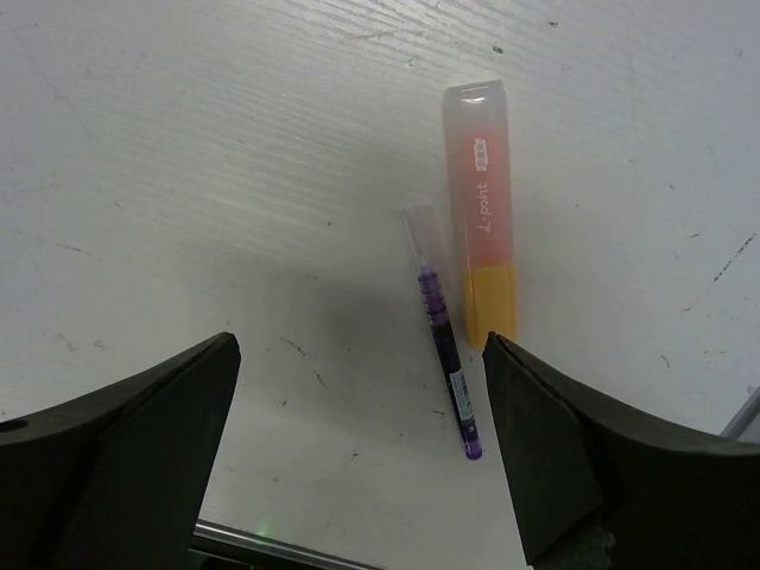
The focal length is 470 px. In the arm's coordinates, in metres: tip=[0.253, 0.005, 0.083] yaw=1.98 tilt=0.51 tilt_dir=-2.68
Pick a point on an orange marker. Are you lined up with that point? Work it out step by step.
Orange marker: pixel (482, 214)
Going straight down, the gripper lands at: (372, 268)
Gap right in the picture ≈ 0.048 m
Gap up in the picture ≈ 0.029 m
Picture right, in the arm's axes = (cos(yaw), sin(yaw)) = (cos(1.98), sin(1.98)) = (-0.398, 0.917)
Picture up, in the arm's axes = (-sin(yaw), cos(yaw)) = (-0.917, -0.398)
Move = gap right · picture right + gap up · picture up = 0.048 · (-0.398, 0.917) + 0.029 · (-0.917, -0.398) = (-0.046, 0.032) m
Target = tip + move = (0.253, 0.005) + (-0.046, 0.032) = (0.207, 0.037) m
Distance to move = √((-0.046)² + 0.032²) = 0.056 m
Lined up (within 0.02 m)? 0.056 ≥ 0.02, so no
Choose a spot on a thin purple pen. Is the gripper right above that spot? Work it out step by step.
Thin purple pen: pixel (447, 350)
Going straight down, the gripper lands at: (372, 268)
Gap right in the picture ≈ 0.038 m
Gap up in the picture ≈ -0.039 m
Picture right, in the arm's axes = (cos(yaw), sin(yaw)) = (cos(1.98), sin(1.98)) = (-0.398, 0.917)
Picture up, in the arm's axes = (-sin(yaw), cos(yaw)) = (-0.917, -0.398)
Move = gap right · picture right + gap up · picture up = 0.038 · (-0.398, 0.917) + (-0.039) · (-0.917, -0.398) = (0.021, 0.050) m
Target = tip + move = (0.253, 0.005) + (0.021, 0.050) = (0.274, 0.055) m
Distance to move = √(0.021² + 0.050²) = 0.054 m
Lined up (within 0.02 m)? 0.054 ≥ 0.02, so no
